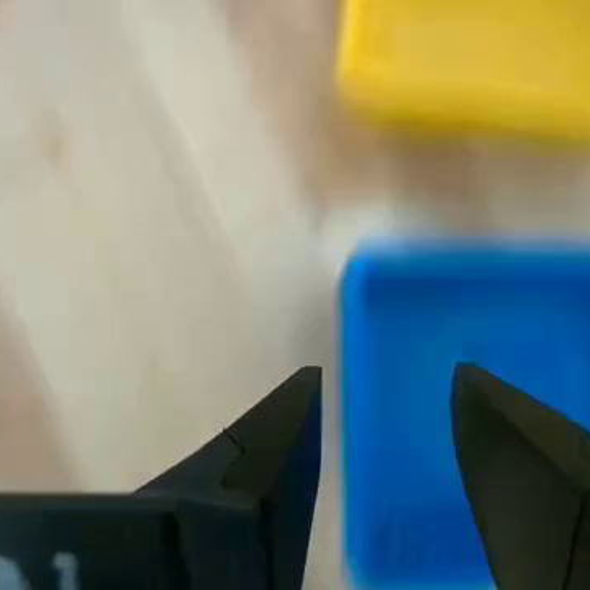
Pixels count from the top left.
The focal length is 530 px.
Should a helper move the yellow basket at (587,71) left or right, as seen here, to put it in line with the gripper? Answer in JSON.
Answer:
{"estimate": "left"}
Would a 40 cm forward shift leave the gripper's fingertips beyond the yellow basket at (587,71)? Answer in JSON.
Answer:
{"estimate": true}
